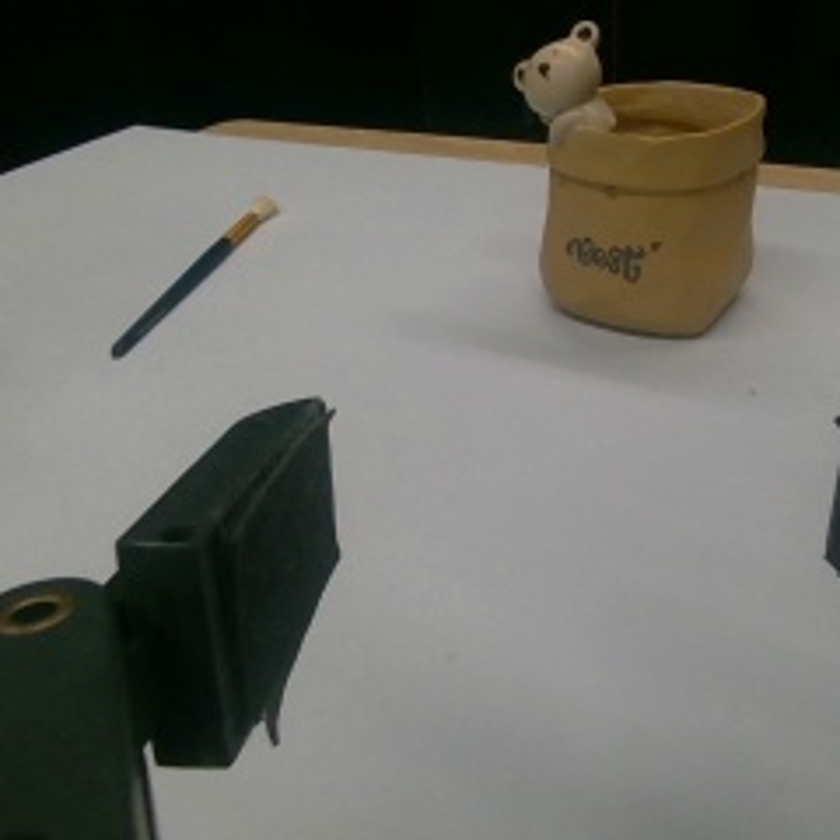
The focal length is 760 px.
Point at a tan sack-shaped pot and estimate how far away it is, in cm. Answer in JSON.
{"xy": [645, 211], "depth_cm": 26.2}
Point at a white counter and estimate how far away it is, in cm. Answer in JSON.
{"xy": [512, 526], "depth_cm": 22.0}
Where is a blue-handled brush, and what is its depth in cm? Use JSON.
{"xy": [194, 274], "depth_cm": 38.1}
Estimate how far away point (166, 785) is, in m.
0.17
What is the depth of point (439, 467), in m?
0.24
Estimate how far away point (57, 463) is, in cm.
26.8
